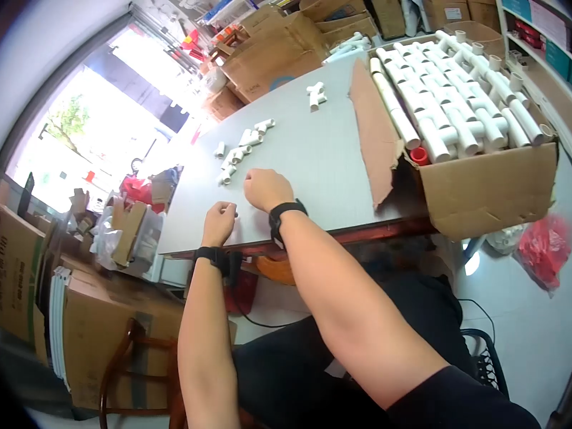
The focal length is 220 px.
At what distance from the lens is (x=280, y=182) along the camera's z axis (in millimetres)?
402

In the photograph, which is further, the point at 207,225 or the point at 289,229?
the point at 207,225

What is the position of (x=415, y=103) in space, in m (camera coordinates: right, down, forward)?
(0.200, -0.176, 0.269)

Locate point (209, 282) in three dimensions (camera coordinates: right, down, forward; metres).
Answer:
(-0.122, 0.106, 0.321)

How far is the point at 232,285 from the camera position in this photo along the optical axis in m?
0.405

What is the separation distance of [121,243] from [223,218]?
78.7 centimetres

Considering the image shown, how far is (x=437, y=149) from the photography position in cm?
22.3

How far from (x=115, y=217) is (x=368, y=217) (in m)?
1.207

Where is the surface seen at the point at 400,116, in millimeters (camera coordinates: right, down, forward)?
(170, -150, 276)

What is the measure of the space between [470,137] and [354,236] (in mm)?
249

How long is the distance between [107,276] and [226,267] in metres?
1.069

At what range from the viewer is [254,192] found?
1.298 ft

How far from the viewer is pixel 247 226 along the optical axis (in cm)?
52.4

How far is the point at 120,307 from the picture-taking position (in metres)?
0.682

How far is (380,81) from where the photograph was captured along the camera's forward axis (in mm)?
330

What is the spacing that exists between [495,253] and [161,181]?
6.121ft

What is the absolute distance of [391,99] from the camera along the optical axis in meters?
0.305

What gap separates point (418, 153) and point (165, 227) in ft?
3.230

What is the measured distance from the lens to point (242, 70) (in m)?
1.333
